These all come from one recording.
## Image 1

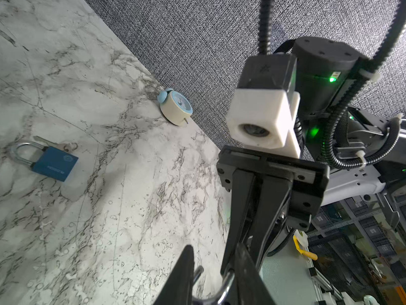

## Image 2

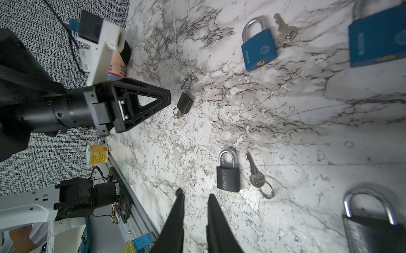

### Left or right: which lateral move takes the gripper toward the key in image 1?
left

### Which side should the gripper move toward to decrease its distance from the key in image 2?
right

